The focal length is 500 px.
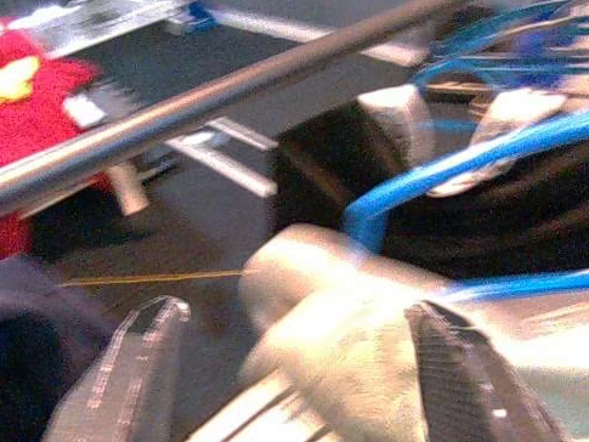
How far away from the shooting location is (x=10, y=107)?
3.777 ft

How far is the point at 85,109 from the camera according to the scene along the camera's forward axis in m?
1.144

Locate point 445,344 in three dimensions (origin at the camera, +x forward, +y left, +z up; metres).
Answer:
(0.093, -0.028, -0.023)

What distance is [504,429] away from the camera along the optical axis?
72 mm

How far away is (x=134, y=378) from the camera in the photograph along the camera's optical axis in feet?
0.247

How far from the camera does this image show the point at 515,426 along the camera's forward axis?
72mm

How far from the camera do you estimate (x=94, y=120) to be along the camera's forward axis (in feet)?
3.689

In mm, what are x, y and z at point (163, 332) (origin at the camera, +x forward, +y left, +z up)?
(89, 24, -20)

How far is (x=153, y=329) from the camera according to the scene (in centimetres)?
8.7

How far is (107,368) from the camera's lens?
7.7 cm

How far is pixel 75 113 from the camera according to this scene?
3.745 feet

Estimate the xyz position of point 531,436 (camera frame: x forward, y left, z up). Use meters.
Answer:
(0.071, -0.034, -0.031)
